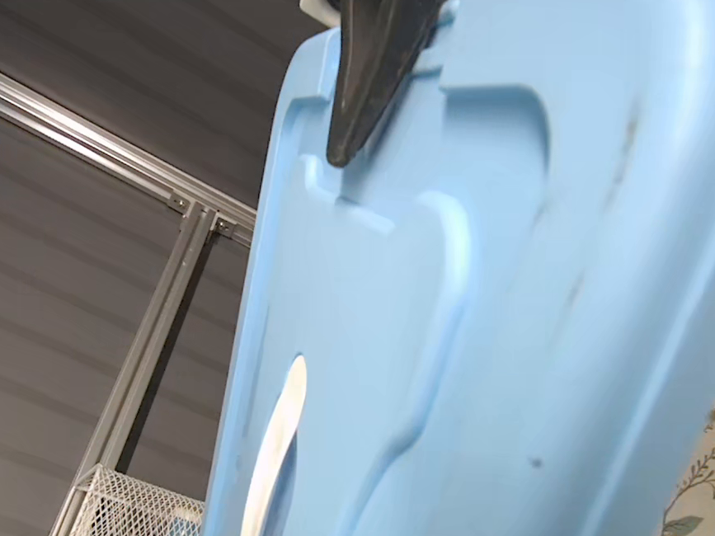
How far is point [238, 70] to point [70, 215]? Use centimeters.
25.4cm
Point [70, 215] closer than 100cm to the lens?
yep
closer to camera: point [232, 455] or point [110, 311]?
point [232, 455]
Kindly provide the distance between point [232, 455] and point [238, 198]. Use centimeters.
54.2cm
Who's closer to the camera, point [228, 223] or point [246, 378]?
point [246, 378]
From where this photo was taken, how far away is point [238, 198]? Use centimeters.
75.0cm
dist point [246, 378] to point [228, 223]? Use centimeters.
51.1cm
